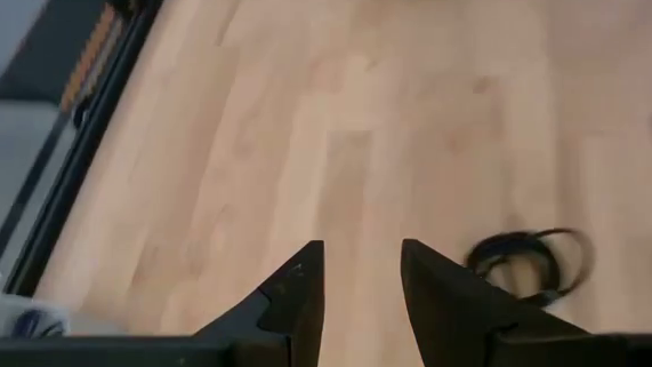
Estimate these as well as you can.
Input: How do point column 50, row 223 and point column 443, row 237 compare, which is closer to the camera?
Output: point column 443, row 237
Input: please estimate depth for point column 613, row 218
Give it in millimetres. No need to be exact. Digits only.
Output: 338
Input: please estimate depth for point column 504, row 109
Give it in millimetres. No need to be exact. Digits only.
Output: 403
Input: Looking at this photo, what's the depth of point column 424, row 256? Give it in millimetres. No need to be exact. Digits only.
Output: 87
